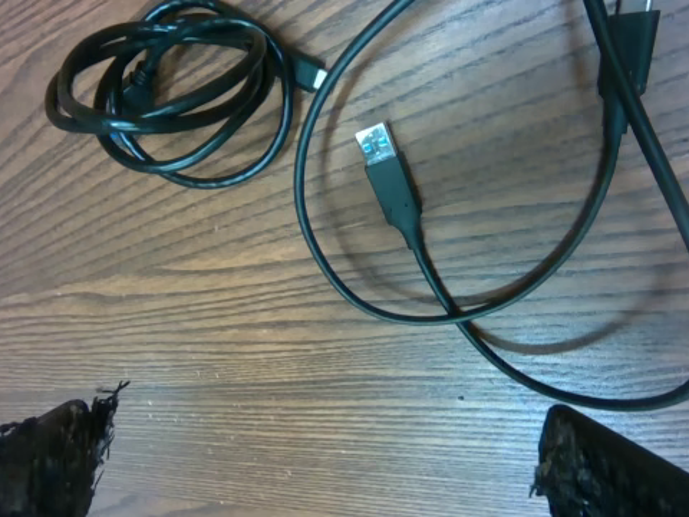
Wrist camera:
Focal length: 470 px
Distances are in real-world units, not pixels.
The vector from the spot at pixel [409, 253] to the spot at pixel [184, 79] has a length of 121 mm.
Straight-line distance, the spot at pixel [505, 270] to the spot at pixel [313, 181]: 84 mm.
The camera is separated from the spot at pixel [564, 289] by 174 mm.
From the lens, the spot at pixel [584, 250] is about 167 mm away.
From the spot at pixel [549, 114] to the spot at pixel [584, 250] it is 49 mm.
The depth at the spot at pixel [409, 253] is 190 mm.
